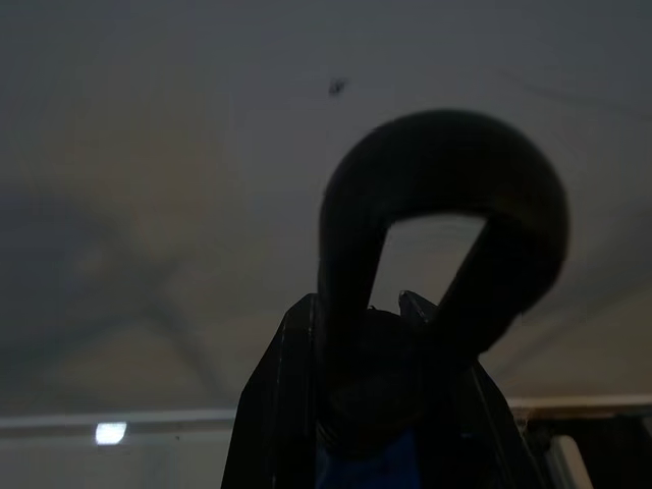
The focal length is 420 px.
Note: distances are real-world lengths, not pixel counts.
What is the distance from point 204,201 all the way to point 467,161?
7.79 inches

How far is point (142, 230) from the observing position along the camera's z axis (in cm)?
27.8

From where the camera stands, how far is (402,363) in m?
0.073

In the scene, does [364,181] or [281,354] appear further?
[364,181]

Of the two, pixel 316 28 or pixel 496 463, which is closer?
pixel 496 463

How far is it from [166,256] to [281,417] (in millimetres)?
262

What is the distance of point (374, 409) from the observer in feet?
0.233

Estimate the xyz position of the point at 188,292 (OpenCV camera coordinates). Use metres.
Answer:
(-0.115, 0.040, 0.338)

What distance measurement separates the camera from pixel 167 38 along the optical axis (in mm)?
180

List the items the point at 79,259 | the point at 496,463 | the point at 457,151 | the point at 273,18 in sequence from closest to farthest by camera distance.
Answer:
the point at 496,463, the point at 457,151, the point at 273,18, the point at 79,259

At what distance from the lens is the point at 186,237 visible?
0.285m

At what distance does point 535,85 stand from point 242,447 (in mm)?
214

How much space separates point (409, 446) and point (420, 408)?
0.033 ft

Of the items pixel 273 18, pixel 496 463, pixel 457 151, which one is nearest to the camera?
pixel 496 463

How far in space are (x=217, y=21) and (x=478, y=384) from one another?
17.4cm

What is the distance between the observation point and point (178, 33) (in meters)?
0.179

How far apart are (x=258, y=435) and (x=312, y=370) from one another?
1.3 centimetres

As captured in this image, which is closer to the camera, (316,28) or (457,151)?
(457,151)

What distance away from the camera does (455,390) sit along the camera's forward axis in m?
0.070

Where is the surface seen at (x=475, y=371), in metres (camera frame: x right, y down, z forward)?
(0.026, 0.023, 0.073)

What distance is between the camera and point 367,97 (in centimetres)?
20.7

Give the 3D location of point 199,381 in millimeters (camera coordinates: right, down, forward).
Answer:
(-153, 161, 485)

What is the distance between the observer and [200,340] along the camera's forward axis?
401 millimetres
